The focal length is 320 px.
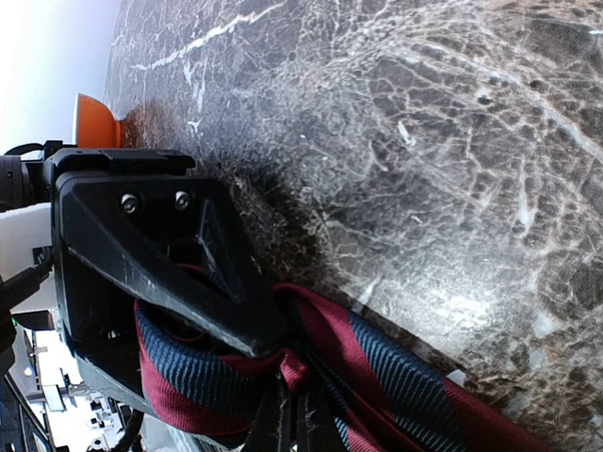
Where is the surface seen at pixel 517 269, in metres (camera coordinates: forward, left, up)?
(0.050, -0.042, -0.008)

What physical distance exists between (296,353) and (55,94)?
0.68m

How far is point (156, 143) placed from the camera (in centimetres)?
21.0

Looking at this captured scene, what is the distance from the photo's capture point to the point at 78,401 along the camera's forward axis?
2.26 m

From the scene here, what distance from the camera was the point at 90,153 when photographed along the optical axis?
106mm

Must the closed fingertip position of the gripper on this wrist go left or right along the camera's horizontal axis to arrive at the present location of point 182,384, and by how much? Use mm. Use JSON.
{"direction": "left", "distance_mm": 31}

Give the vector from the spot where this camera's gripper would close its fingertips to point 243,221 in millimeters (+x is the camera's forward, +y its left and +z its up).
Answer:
(30, 19, 54)

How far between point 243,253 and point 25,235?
0.10 m

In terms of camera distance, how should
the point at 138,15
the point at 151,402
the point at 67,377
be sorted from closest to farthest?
the point at 151,402 < the point at 138,15 < the point at 67,377

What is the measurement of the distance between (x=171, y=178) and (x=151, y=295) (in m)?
0.05

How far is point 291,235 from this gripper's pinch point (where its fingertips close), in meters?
0.05

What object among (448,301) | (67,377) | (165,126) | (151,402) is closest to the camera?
(448,301)

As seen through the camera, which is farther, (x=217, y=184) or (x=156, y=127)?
(x=156, y=127)

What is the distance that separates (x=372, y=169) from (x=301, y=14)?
0.192 feet

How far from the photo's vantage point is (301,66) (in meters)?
0.09

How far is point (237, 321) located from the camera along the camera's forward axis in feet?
0.26

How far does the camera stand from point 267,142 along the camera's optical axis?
0.11m

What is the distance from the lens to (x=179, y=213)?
111 mm

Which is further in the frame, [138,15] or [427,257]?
[138,15]

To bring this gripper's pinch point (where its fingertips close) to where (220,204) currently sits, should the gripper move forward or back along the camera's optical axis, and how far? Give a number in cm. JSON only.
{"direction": "forward", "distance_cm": 2.4}

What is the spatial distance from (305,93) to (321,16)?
0.083 feet

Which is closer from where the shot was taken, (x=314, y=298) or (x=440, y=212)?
(x=440, y=212)

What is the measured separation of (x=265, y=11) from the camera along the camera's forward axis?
103 millimetres

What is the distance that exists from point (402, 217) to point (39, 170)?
203 millimetres

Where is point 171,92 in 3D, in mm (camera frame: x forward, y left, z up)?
(184, 78, 86)

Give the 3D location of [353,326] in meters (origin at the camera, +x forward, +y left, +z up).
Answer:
(0.080, -0.016, -0.026)

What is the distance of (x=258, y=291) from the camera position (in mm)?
92
